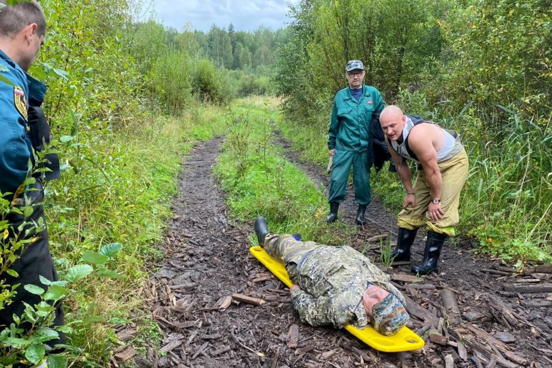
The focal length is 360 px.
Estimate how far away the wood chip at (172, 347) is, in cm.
293.5
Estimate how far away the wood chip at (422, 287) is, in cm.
378.3
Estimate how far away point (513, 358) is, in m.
2.88
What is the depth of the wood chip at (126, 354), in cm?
263.7
